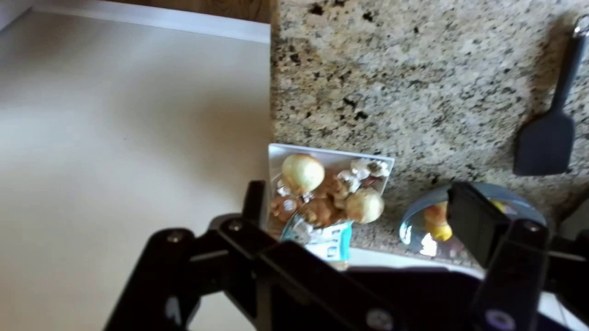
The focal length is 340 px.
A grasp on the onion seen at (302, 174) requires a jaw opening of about 3.6 inches.
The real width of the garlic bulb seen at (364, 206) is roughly 3.6 inches.
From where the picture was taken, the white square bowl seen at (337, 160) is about 30.2 inches away.
